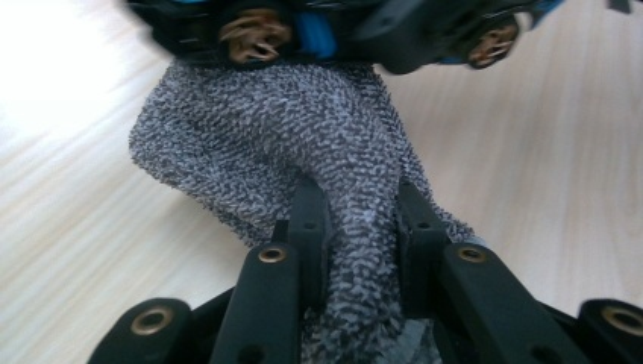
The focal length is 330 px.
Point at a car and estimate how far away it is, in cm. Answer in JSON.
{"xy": [405, 34], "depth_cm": 9.4}
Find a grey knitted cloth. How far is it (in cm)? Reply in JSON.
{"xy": [237, 131], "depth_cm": 9.5}
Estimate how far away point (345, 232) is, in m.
0.08
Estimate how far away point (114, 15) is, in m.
0.23
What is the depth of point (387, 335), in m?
0.07
